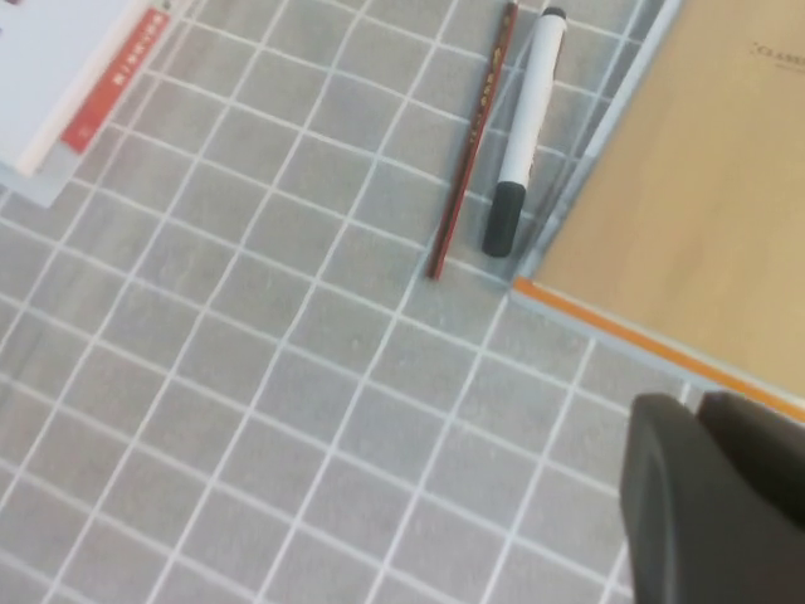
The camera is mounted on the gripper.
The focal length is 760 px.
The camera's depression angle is 71°.
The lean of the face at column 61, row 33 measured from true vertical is 88°.
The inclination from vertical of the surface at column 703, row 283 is 87°.
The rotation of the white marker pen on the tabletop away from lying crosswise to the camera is 76°.
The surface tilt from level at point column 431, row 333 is 0°.
